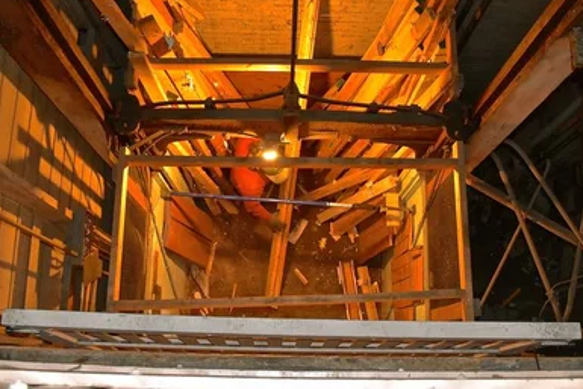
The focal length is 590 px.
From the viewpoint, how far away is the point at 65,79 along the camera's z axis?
168 inches

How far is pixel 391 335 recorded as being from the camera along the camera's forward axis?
230 centimetres

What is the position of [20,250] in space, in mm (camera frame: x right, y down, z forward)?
(-2048, 421, 4485)

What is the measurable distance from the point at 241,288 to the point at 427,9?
192 inches

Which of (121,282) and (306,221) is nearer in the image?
(121,282)

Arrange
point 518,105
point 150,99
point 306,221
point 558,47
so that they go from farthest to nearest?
point 306,221 > point 150,99 > point 518,105 > point 558,47

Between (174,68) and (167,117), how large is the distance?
461 mm

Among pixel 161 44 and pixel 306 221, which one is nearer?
pixel 161 44

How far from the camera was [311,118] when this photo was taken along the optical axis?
4.98 metres

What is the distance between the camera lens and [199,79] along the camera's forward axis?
20.6 ft

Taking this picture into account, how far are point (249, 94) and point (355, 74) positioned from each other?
1.96 metres

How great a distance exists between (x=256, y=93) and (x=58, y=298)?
3999 millimetres

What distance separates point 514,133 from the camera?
22.2ft

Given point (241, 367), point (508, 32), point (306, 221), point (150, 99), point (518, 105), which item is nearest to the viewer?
point (241, 367)

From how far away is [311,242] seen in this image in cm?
873

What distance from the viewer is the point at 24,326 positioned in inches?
86.9

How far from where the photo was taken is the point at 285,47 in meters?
7.09

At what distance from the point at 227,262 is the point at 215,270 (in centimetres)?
21

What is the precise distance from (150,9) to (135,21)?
0.23 metres

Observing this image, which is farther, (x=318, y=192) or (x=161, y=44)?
(x=318, y=192)

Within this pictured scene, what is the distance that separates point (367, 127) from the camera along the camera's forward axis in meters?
5.24

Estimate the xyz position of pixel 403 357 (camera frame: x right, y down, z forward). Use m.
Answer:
(0.61, 0.90, 3.31)

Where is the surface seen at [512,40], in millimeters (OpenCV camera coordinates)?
(2527, -1769, 6762)
